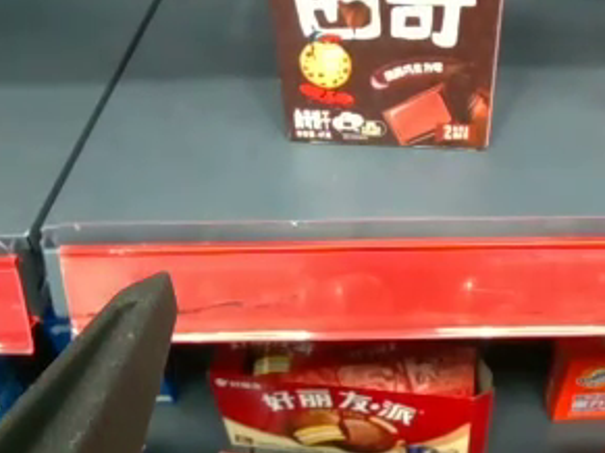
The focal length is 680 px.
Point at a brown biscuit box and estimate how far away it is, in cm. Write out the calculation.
Location: (385, 9)
Edges: (277, 46), (497, 46)
Apparent size = 497 − 277 = 220 px
Actual size ≈ 9.0 cm
Depth = focal length × actual size / apparent size = 680 × 9.0 / 220 = 27.8 cm
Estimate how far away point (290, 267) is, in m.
0.265
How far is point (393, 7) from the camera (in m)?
0.264
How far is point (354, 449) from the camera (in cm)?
63.2
